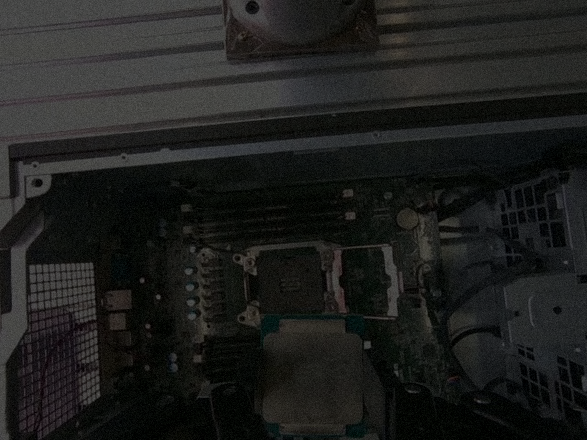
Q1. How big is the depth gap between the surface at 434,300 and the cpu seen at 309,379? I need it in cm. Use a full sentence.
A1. Along the optical axis, the surface at 434,300 is offset behind the cpu seen at 309,379 by 17.9 centimetres.

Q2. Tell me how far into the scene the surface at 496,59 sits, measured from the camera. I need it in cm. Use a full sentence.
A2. The distance from the camera to the surface at 496,59 is 37.1 centimetres.

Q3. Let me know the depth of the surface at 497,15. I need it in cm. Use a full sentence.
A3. The distance from the camera to the surface at 497,15 is 37.4 centimetres.

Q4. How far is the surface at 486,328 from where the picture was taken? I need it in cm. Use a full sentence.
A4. Looking through the camera, the surface at 486,328 is about 33.7 centimetres away.

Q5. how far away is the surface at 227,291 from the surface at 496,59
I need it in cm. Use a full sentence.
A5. The distance from the surface at 496,59 to the surface at 227,291 is 35.9 centimetres.

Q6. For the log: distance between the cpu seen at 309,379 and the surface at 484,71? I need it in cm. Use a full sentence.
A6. A string stretched from the cpu seen at 309,379 to the surface at 484,71 would measure 36.5 centimetres.

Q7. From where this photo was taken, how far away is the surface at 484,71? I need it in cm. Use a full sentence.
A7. The range from the camera to the surface at 484,71 is 37.1 centimetres.

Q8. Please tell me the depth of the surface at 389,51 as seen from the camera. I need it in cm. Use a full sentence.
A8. Along the camera's viewing axis, the surface at 389,51 is 37.8 centimetres out.

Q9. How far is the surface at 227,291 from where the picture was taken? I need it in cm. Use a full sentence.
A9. The camera sees the surface at 227,291 at a depth of 33.8 centimetres.

